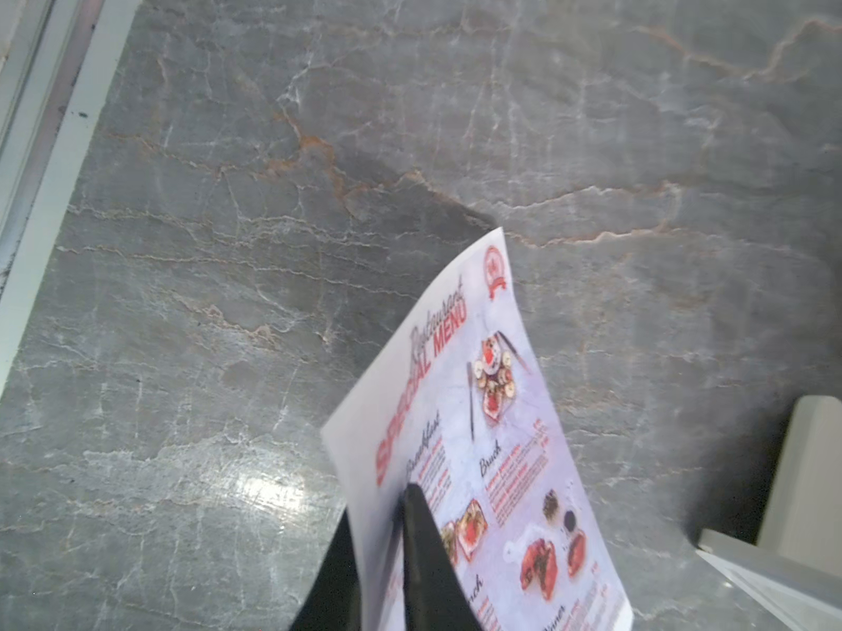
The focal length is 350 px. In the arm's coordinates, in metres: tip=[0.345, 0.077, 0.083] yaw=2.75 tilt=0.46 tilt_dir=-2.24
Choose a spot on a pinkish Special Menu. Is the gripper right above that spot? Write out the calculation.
Pinkish Special Menu: at (444, 419)
Going straight down, the gripper lands at: (384, 505)
Gap right in the image ≈ 0.026 m
Gap up in the image ≈ 0.010 m
Image right, in the arm's axes = (cos(yaw), sin(yaw)) = (cos(2.75), sin(2.75)) = (-0.924, 0.382)
Image up, in the arm's axes = (-sin(yaw), cos(yaw)) = (-0.382, -0.924)
Move = gap right * image right + gap up * image up = 0.026 * (-0.924, 0.382) + 0.010 * (-0.382, -0.924) = (-0.028, 0.001) m
Target = tip + move = (0.345, 0.077) + (-0.028, 0.001) = (0.317, 0.078) m
Distance to move = sqrt((-0.028)^2 + 0.001^2) = 0.028 m
Lined up (within 0.02 m)? 0.028 >= 0.02, so no
